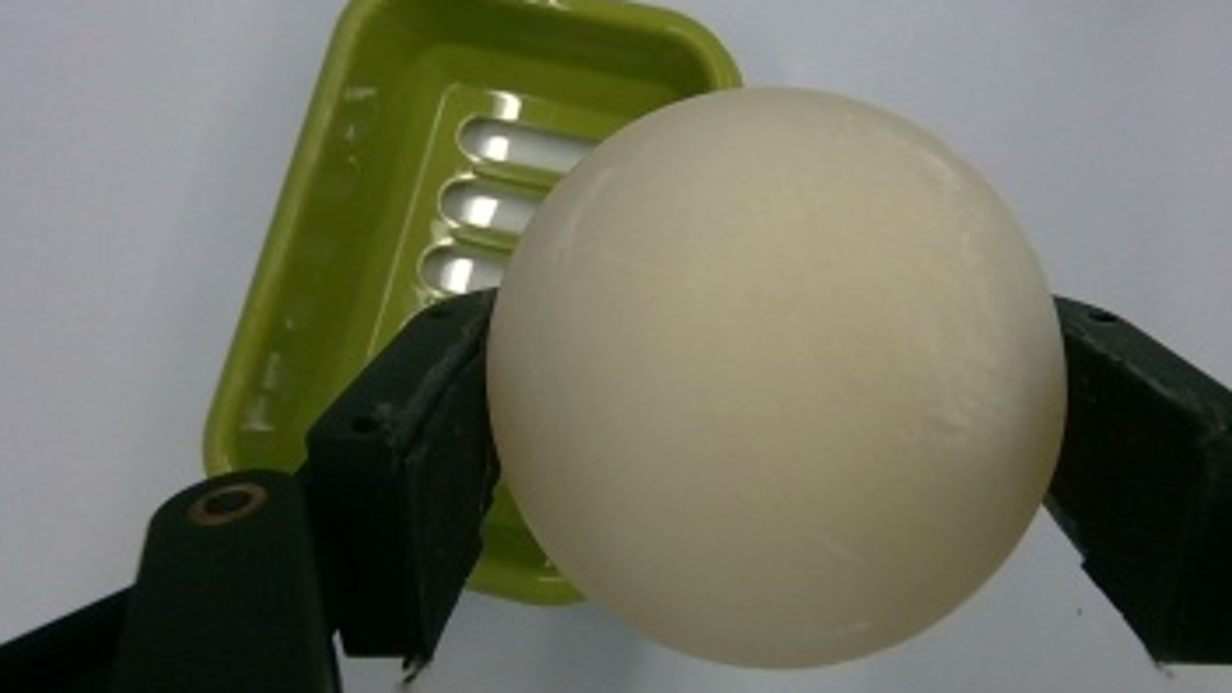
quick one: does the green tray at column 488, row 71 move right or left to get to the white ball? Format: JSON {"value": "right"}
Down or up in the picture: which way must the green tray at column 488, row 71 go to end up at the white ball? Format: JSON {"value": "down"}
Is a finger opening of 4.5 centimeters too small for the white ball? Format: JSON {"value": true}
To get to the white ball, which way along the depth axis does the green tray at column 488, row 71 move, closer to the camera or farther from it? Format: JSON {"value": "closer"}
